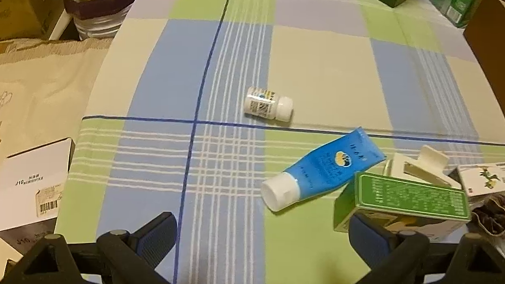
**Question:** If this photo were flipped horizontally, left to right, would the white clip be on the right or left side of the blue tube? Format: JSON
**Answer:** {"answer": "left"}

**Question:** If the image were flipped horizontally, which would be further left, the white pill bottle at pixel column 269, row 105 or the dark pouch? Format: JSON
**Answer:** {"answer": "the dark pouch"}

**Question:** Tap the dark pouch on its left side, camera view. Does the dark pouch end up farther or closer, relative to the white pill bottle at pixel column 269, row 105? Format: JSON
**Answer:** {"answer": "farther"}

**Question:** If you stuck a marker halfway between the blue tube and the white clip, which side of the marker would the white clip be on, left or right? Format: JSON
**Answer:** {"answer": "right"}

